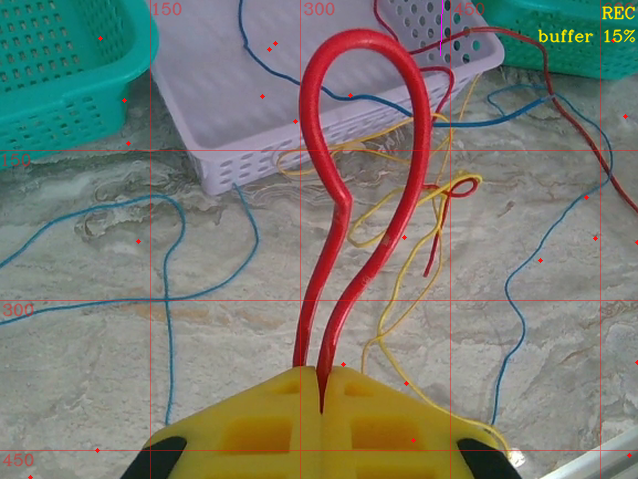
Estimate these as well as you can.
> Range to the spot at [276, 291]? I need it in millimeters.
321
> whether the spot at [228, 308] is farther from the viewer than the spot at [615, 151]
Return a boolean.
False
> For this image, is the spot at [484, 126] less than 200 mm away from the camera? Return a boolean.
False
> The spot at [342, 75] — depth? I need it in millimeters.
393
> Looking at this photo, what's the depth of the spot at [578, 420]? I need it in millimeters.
333
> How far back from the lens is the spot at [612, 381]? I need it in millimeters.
349
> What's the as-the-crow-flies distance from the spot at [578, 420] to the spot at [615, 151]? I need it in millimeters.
267
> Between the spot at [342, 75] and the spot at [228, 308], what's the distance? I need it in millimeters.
232
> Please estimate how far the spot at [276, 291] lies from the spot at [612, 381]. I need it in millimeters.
279
